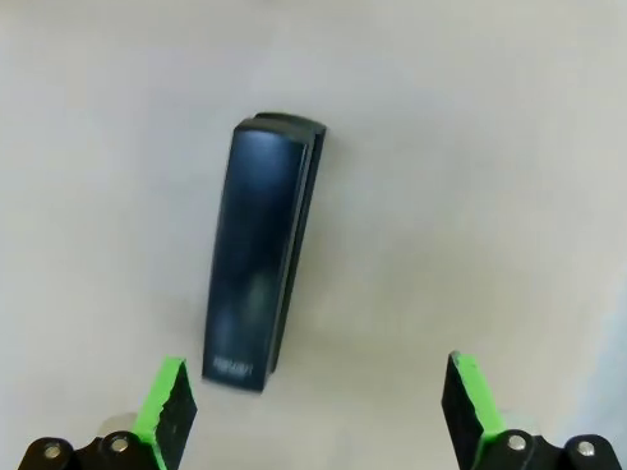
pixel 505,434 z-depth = 9.2 cm
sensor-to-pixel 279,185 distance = 16.0 cm
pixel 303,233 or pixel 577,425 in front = pixel 303,233
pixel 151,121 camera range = 21.2 cm
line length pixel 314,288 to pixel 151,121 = 11.3 cm
